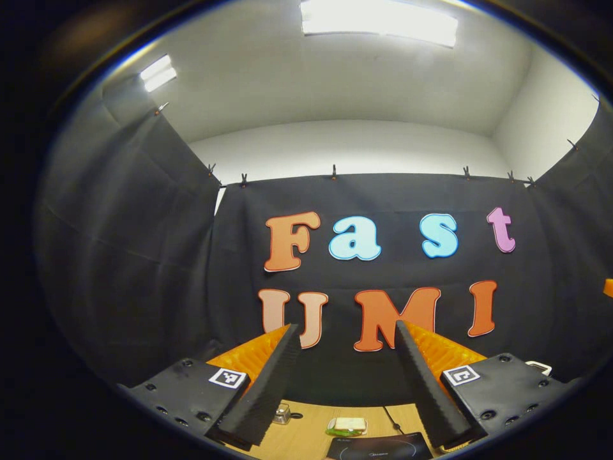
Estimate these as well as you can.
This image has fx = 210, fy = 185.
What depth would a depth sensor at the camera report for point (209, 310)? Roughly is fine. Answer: Point (209, 310) sits about 81 centimeters away.
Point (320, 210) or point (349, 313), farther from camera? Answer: Point (320, 210) is more distant.
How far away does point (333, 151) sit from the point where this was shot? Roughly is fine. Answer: 207 centimeters from the camera.
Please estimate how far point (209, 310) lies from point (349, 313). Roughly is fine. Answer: roughly 63 centimeters
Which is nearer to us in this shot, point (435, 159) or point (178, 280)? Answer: Point (178, 280).
